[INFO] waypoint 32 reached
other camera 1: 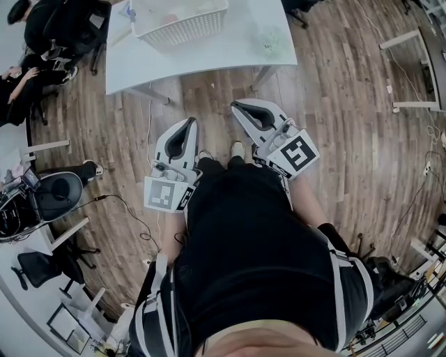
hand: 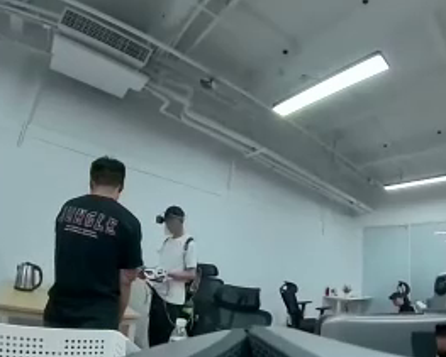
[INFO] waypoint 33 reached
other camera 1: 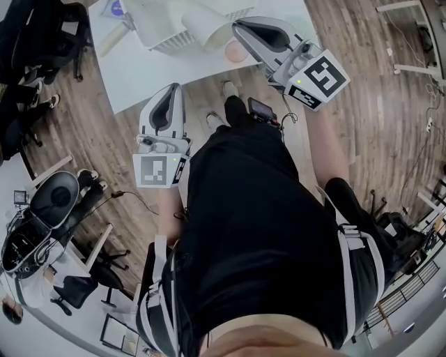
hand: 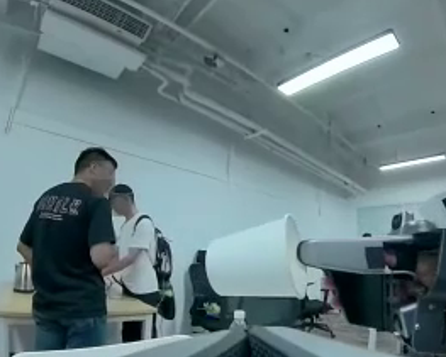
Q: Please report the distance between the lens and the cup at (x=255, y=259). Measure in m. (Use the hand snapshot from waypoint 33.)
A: roughly 0.18 m
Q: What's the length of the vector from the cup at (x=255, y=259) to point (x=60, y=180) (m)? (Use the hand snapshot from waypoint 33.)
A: roughly 2.65 m
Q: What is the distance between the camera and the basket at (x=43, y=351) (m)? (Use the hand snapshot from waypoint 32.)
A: roughly 0.48 m
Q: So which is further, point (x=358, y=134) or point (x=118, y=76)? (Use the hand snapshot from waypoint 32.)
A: point (x=358, y=134)
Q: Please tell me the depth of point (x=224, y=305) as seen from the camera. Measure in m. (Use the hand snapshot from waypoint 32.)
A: roughly 1.65 m
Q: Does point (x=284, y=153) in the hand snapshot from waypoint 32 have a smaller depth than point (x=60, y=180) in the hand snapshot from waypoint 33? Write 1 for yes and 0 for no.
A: 0
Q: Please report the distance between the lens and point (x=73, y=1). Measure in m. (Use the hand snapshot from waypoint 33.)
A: roughly 1.73 m
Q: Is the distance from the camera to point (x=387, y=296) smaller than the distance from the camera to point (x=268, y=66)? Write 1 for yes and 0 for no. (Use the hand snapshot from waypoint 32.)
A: 0
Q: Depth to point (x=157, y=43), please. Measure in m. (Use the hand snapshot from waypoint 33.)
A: roughly 2.54 m
